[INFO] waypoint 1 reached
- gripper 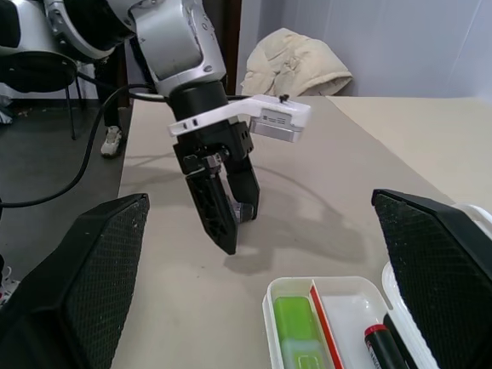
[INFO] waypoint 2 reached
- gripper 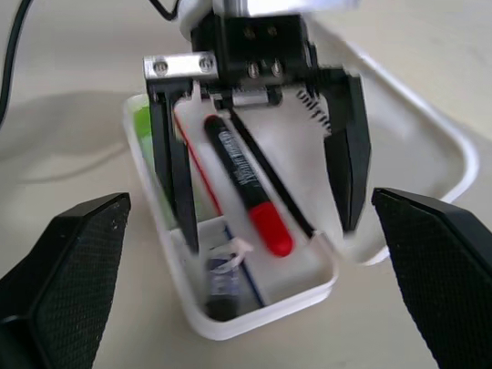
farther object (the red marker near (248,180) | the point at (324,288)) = red marker near (248,180)
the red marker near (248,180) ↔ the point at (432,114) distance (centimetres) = 11.8
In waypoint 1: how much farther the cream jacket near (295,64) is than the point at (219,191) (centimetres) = 102.3
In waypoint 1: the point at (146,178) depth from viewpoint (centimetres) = 39.0
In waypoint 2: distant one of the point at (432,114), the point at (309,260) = point at (309,260)
